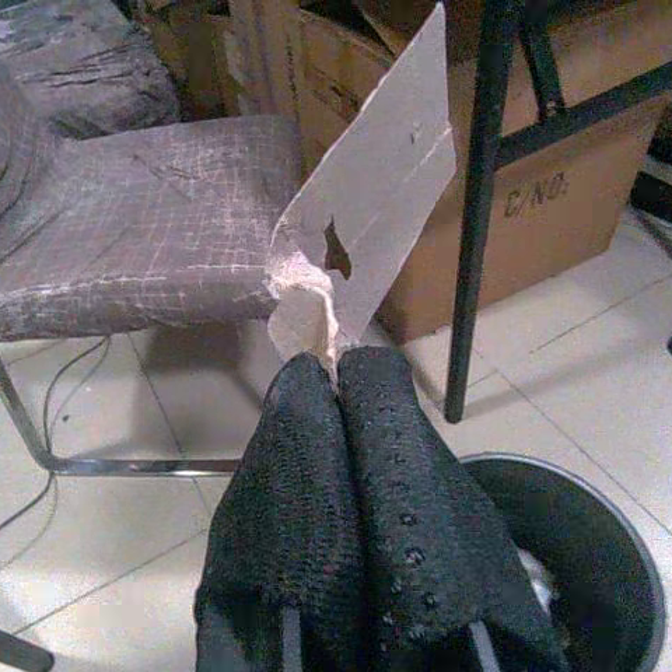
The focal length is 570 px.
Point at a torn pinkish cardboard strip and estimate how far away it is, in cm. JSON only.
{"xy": [345, 237], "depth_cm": 13.2}
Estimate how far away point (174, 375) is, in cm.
103.2
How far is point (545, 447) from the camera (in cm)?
85.5
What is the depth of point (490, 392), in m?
0.927
